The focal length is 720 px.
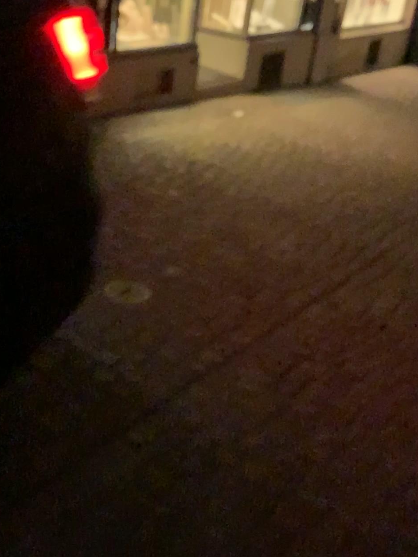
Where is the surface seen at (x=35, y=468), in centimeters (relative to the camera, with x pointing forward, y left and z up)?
(192, 47, -52)

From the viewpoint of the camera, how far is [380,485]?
2091mm

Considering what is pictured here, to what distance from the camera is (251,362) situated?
2714 millimetres

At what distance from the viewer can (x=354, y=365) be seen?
2810 millimetres

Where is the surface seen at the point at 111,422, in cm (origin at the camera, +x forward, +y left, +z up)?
(221, 30, -45)

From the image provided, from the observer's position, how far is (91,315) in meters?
2.80

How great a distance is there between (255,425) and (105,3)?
1343mm

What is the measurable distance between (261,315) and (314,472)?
1073mm

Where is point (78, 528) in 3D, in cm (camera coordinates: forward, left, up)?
(176, 32, -62)

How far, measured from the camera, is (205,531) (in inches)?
71.0

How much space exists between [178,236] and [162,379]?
1.39 metres

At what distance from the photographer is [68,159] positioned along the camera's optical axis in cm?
157

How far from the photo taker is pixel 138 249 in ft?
11.4

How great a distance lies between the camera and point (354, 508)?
1979 mm

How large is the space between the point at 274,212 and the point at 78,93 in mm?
2939

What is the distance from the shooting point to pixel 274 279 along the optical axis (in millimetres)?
3506
